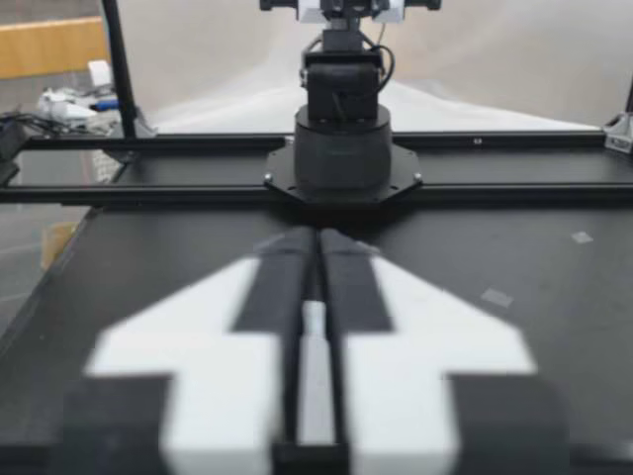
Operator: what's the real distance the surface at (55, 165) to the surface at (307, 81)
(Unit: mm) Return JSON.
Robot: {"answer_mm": 423}
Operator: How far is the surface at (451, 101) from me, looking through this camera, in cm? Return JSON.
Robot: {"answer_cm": 110.1}
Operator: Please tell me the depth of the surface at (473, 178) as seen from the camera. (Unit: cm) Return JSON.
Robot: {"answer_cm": 84.9}
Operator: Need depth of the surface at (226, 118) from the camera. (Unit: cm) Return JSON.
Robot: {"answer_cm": 101.4}
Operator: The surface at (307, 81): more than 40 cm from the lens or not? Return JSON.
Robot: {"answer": true}
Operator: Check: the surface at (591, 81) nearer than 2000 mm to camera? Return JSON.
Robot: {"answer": true}
